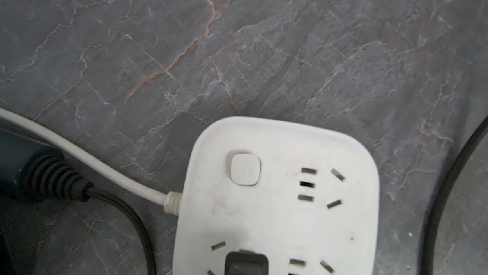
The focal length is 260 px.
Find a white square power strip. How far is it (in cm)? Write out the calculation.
Pixel: (281, 185)
Edges: (179, 215), (375, 243)
Span in pixels = sqrt((375 - 179)^2 + (243 - 215)^2) = 198 px
Real span ≈ 9.7 cm
Distance = focal length * real span / span in pixels = 260 * 9.7 / 198 = 12.7 cm
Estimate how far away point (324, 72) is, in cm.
16.6
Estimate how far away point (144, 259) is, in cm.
15.9
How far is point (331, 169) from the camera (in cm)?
13.1
